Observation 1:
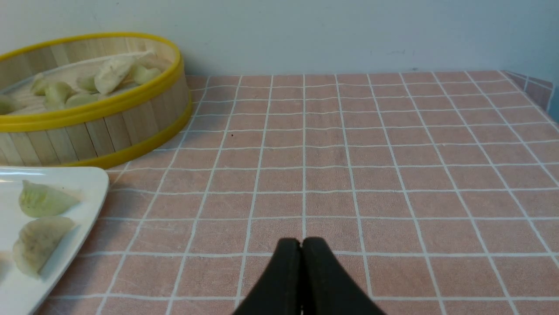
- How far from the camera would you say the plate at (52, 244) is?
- 0.321 meters
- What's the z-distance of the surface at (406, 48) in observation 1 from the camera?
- 0.577 meters
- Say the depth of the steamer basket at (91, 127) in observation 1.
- 0.399 meters
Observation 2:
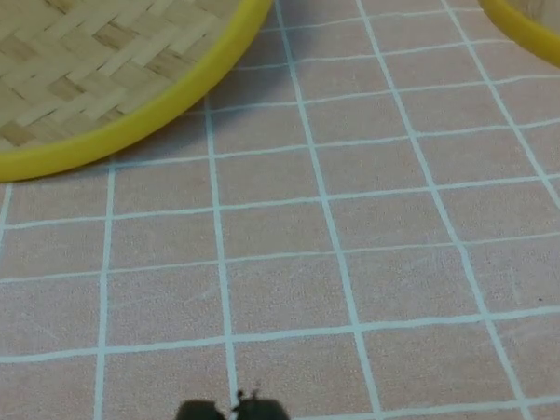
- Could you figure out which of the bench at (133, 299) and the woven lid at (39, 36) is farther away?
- the woven lid
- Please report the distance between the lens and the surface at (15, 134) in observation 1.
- 0.385 meters
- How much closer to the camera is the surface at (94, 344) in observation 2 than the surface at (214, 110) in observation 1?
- 0.222 meters
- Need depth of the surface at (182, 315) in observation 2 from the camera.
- 0.318 meters
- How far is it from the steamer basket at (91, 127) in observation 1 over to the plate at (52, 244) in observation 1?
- 0.129 meters
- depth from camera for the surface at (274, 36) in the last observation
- 0.482 meters
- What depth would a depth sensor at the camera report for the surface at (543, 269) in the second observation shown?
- 0.339 meters
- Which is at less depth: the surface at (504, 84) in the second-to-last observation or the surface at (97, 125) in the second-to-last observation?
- the surface at (97, 125) in the second-to-last observation
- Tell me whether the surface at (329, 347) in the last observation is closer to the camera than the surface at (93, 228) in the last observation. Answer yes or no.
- yes
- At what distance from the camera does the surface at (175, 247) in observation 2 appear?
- 0.348 meters
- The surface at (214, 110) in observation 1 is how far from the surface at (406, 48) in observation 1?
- 0.291 meters
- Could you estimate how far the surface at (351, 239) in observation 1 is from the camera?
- 0.327 meters
